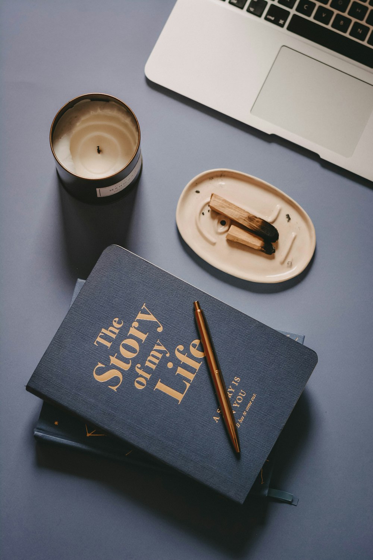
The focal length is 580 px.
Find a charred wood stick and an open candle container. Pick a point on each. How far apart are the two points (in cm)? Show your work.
Charred wood stick: pixel (244, 218), depth ~ 55.4 cm
Open candle container: pixel (96, 147), depth ~ 53.4 cm
Offset in the image plane ~ 15.1 cm
Depth offset = 55.4 - 53.4 = 2.0 cm
Total distance = sqrt(offset in the image plane**2 + depth offset**2) = sqrt(15.1**2 + 2.0**2) = 15.2 cm
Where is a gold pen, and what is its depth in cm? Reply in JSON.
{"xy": [216, 375], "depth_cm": 50.4}
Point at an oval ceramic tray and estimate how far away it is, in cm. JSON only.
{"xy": [257, 205], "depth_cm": 56.6}
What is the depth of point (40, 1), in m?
0.588
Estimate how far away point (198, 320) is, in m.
0.516
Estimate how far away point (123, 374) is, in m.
0.506
